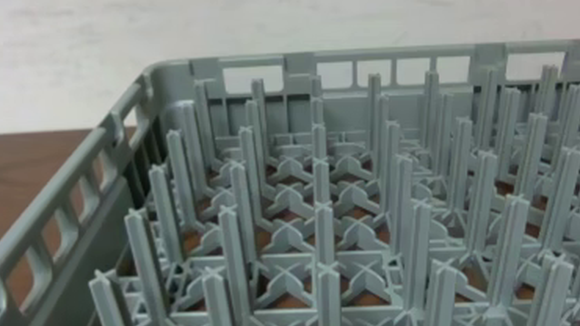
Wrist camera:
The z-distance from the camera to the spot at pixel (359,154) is 0.50 meters.
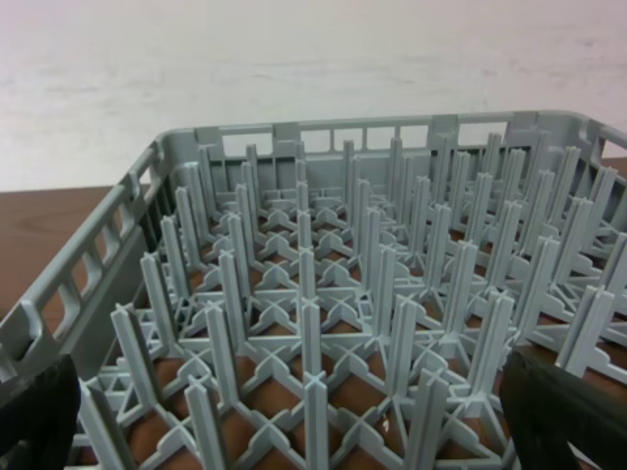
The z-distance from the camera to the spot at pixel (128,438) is 0.26 meters.
